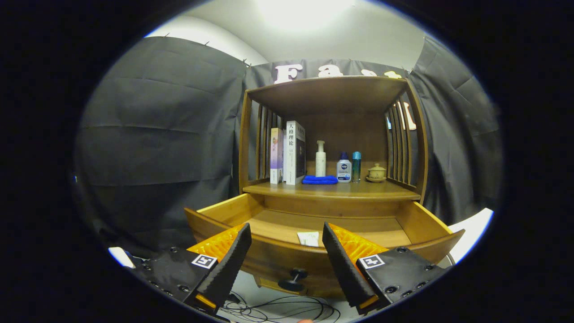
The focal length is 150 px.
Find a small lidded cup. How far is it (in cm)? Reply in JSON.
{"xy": [376, 172], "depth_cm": 49.4}
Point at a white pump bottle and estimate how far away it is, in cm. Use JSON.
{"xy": [320, 159], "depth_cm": 58.0}
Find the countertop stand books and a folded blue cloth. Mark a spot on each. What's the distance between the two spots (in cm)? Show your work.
Countertop stand books: at (289, 153), depth ≈ 52.0 cm
Folded blue cloth: at (319, 180), depth ≈ 52.2 cm
Offset in the image plane ≈ 15.4 cm
Depth offset = 52.2 − 52.0 = 0.2 cm
Total distance = √(offset in the image plane² + depth offset²) = √(15.4² + 0.2²) = 15.4 cm
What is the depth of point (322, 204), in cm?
43.8
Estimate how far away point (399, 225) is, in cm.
29.8
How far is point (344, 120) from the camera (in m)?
0.628
